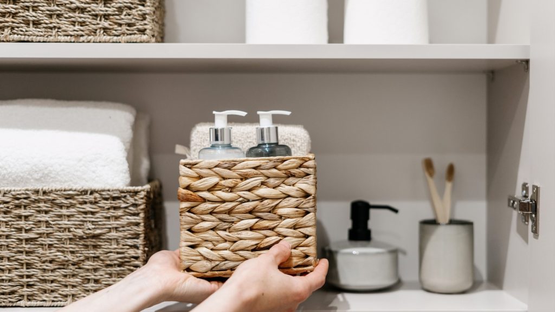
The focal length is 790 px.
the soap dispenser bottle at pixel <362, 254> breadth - 10.3 centimetres.
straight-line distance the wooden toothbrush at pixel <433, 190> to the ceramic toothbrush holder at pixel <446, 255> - 10.6 centimetres.
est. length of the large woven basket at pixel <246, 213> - 17.3 centimetres.
